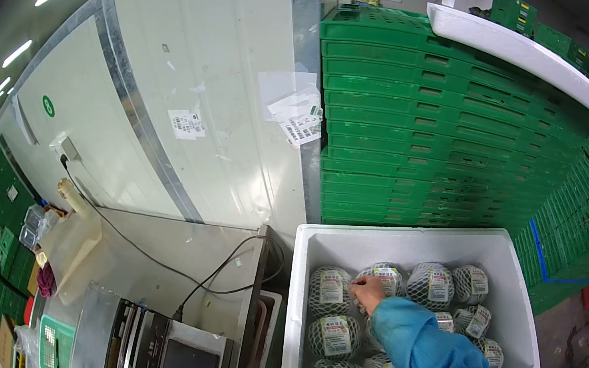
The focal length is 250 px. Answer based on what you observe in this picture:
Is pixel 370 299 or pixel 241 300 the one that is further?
pixel 241 300

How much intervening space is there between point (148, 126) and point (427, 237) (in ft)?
2.33

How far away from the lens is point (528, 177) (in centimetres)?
35.3

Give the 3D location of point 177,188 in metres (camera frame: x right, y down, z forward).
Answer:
(-0.350, 0.008, 0.671)

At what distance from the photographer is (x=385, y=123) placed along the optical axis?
380 millimetres

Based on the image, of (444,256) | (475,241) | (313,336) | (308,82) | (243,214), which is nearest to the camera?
(308,82)

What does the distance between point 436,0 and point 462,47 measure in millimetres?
5418

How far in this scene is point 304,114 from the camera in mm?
425

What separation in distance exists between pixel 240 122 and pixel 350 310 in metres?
0.47

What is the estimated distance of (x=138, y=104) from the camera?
463mm

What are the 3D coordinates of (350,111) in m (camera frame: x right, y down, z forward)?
(0.089, -0.120, 0.381)

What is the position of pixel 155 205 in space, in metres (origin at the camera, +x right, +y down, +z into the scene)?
(-0.511, 0.071, 0.786)

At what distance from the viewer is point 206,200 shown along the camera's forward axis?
0.69m

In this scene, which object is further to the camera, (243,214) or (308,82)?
(243,214)

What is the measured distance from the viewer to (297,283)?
428 millimetres

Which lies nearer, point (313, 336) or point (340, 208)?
point (313, 336)

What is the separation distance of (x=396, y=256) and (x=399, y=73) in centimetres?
43.5

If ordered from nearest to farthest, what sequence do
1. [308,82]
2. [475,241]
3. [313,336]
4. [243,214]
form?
[308,82] < [313,336] < [475,241] < [243,214]

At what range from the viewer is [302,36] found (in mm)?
318

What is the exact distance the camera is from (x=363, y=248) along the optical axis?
0.53 m

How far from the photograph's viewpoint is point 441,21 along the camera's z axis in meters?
0.22

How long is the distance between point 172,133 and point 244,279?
41.3cm

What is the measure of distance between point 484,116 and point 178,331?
30.24 inches
